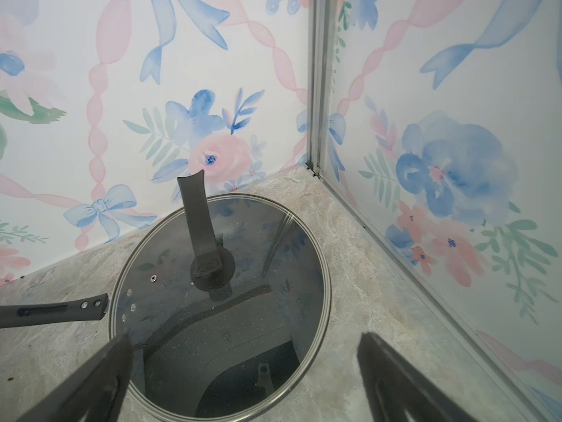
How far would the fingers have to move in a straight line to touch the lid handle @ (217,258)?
23.0 centimeters
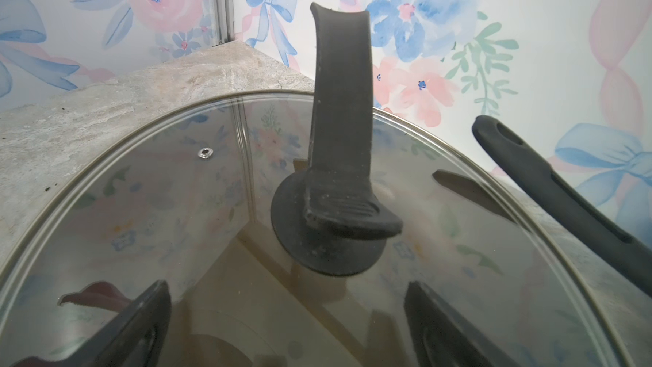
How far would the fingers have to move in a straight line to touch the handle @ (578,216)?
22.4 centimeters
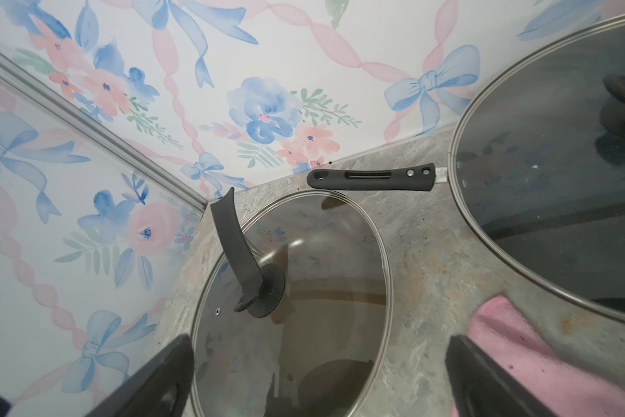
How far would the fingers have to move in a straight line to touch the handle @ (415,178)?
28.9 centimeters
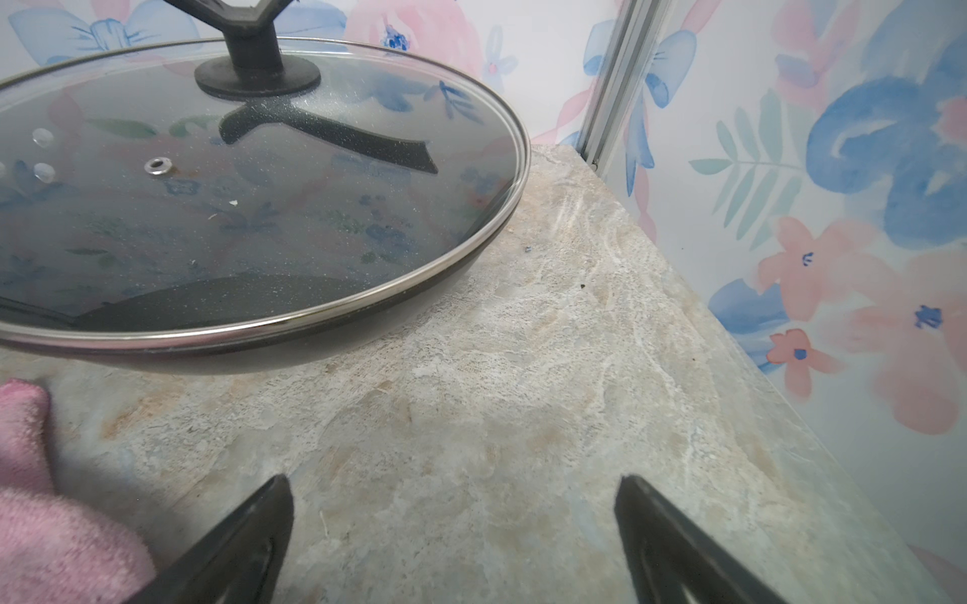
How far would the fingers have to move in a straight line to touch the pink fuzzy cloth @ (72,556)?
15.0 centimeters
